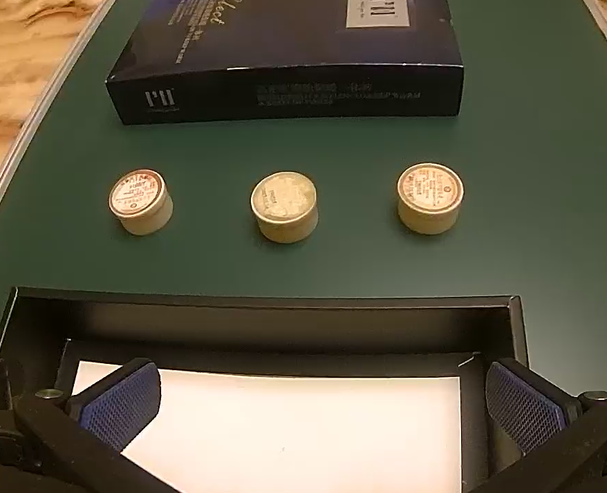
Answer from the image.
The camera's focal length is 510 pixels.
What's the distance from my viewpoint to the green mat at (x=570, y=207)? (in cm) 31.6 cm
What is the Euclidean distance between the white liner at (x=300, y=442) and the green mat at (x=570, y=207)? (in cm) 23.0 cm
how far between the surface at (x=303, y=469) and the closed dark box lid at (x=290, y=41)
(in cm) 29.4 cm
